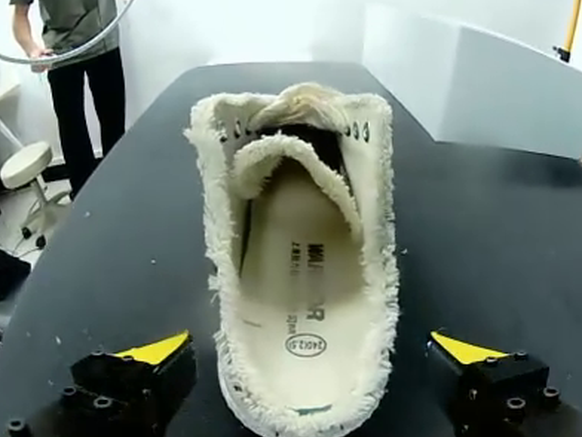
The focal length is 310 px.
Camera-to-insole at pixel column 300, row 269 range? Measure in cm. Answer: 15.6
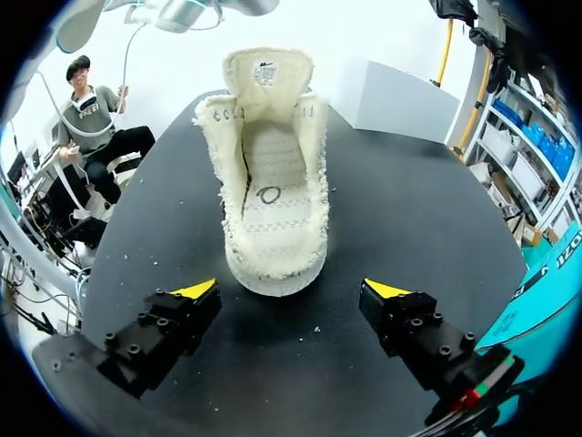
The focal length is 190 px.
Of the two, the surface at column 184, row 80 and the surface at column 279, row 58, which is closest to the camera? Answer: surface at column 279, row 58
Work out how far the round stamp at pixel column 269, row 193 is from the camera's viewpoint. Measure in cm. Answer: 18.4
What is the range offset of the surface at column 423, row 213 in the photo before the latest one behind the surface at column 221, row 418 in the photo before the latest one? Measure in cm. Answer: 11.2
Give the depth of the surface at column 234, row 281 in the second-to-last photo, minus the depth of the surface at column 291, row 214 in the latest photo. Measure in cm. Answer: -4.6
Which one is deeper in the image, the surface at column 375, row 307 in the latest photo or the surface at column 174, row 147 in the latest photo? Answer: surface at column 174, row 147 in the latest photo
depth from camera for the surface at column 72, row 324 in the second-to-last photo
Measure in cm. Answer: 15.4
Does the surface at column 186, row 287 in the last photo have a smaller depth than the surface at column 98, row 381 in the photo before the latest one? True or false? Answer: false
